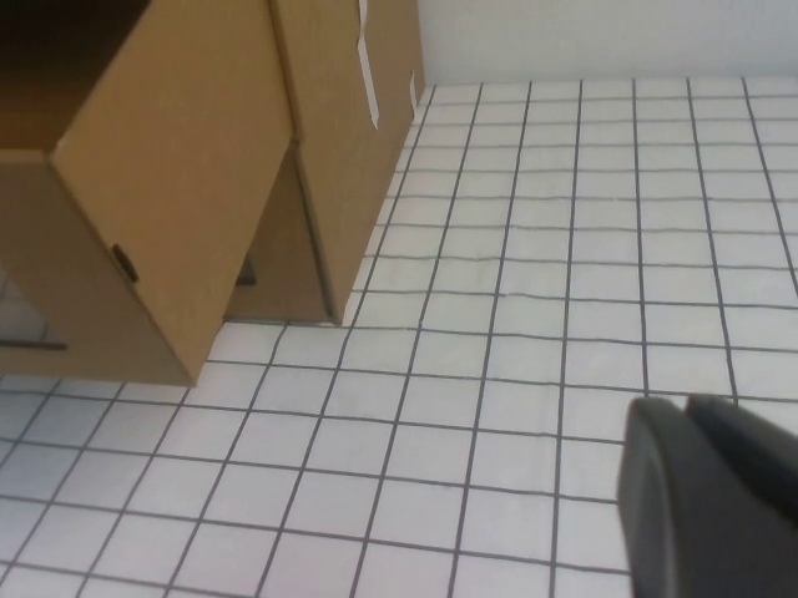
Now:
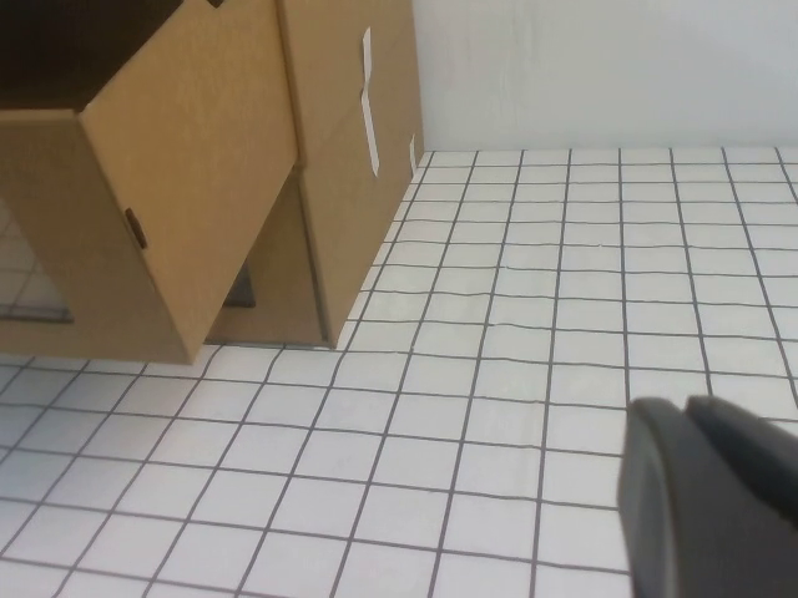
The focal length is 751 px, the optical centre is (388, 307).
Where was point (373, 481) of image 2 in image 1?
[386, 475]
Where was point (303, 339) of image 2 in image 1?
[307, 317]
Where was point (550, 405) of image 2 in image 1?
[565, 387]
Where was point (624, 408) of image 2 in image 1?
[640, 390]
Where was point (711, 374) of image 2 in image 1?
[731, 350]
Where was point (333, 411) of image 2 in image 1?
[342, 396]
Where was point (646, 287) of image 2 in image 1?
[664, 248]
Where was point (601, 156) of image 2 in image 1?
[614, 88]
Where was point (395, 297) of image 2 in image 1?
[401, 263]
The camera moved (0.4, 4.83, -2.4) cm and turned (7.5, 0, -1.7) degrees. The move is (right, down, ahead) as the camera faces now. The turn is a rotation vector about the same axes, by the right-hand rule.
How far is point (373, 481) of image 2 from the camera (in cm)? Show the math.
In image 1: (386, 475)
Lens distortion: small
With the camera's turn undone = (386, 475) rotated by (-7.5, 0, 1.7) degrees = (379, 582)
Parallax in y = 582 - 481 = 101 px
Pixels from centre = 582 - 307 = 275 px
Depth = (focal length * move down - pixels from centre * move ahead) / parallax = (751 * 4.83 - 275 * (-2.4)) / 101 = (3627.33 - (-660)) / 101 = 4287.33 / 101 = 42.4 cm
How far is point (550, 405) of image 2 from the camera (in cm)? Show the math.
In image 1: (565, 387)
Lens distortion: small
With the camera's turn undone = (565, 387) rotated by (-7.5, 0, 1.7) degrees = (565, 494)
Parallax in y = 494 - 405 = 89 px
Pixels from centre = 494 - 307 = 187 px
Depth = (focal length * move down - pixels from centre * move ahead) / parallax = (751 * 4.83 - 187 * (-2.4)) / 89 = (3627.33 - (-448.8)) / 89 = 4076.13 / 89 = 45.8 cm
